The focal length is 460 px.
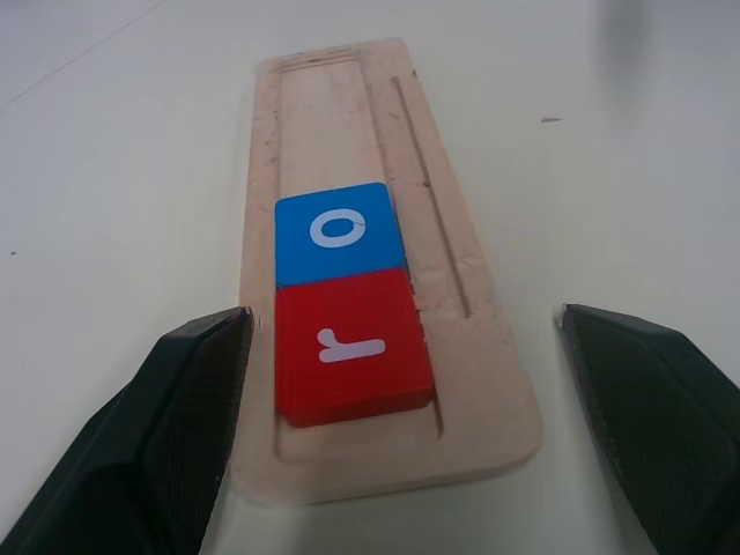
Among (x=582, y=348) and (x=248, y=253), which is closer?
(x=582, y=348)

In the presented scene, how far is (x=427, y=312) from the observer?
0.346 ft

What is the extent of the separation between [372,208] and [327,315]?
3.5 centimetres

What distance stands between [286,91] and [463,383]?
0.138m

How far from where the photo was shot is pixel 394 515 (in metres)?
0.084

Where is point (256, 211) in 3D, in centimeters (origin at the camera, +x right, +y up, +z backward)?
(-3.4, 2.1, -13.6)

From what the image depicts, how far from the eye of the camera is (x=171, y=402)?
6.5 centimetres

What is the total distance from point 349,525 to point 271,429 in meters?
0.024

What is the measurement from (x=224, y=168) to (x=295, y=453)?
0.102 m

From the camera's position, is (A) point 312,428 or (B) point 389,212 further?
(B) point 389,212

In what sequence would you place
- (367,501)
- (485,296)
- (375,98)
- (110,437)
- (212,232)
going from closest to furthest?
(110,437) → (367,501) → (485,296) → (212,232) → (375,98)

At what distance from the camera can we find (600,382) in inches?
3.25

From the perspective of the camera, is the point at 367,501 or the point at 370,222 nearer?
the point at 367,501

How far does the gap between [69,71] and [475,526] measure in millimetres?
254

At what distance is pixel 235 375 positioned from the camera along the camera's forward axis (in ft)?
0.295

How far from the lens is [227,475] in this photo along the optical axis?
0.088 metres

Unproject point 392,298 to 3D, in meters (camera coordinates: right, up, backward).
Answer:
(0.005, -0.004, -0.101)

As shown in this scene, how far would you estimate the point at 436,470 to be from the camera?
85mm

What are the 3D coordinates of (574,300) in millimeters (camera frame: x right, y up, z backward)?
(49, -5, -110)

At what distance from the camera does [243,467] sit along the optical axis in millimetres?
88

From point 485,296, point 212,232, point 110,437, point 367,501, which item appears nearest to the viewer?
point 110,437

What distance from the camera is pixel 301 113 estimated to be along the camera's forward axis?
16.9cm

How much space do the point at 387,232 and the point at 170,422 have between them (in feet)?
0.221
